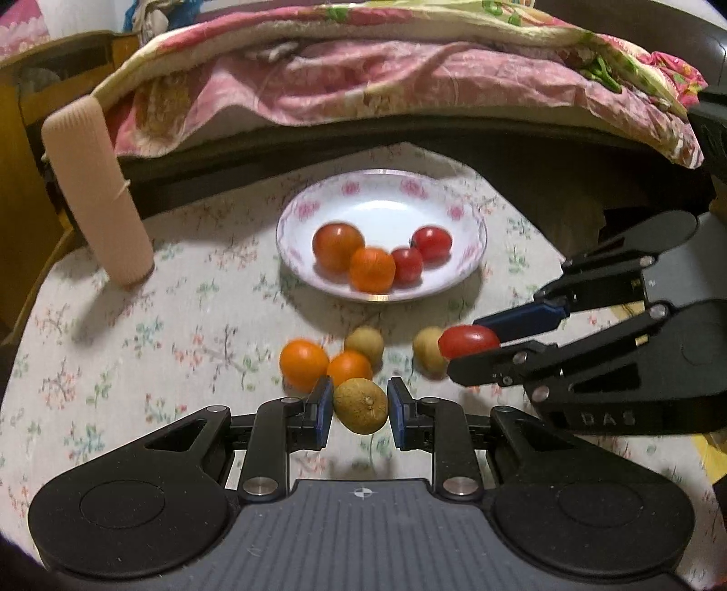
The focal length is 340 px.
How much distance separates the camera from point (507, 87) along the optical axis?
1.120ft

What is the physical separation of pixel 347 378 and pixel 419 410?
0.091 m

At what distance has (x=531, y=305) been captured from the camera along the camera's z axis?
159mm

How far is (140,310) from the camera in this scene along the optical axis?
10.22 inches

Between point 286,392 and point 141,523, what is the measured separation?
0.175 m

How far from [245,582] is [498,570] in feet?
0.128

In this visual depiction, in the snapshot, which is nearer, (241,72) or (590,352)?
(590,352)

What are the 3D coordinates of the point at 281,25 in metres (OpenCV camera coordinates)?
(-0.083, -0.288, 0.251)

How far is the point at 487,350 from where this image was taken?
165 mm

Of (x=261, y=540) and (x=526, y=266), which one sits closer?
(x=261, y=540)

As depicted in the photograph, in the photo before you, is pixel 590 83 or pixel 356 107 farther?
pixel 590 83

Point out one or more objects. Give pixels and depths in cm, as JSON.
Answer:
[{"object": "small yellow-brown fruit", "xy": [361, 405], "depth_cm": 13.3}]

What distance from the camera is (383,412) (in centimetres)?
13.5

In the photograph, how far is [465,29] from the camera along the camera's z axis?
0.338 m

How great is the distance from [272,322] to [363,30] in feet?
1.136

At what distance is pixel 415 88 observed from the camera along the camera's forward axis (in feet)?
1.059

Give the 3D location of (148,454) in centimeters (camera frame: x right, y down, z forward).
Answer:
(-5.1, 3.5, 6.3)

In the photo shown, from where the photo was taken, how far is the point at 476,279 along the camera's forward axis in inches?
10.98
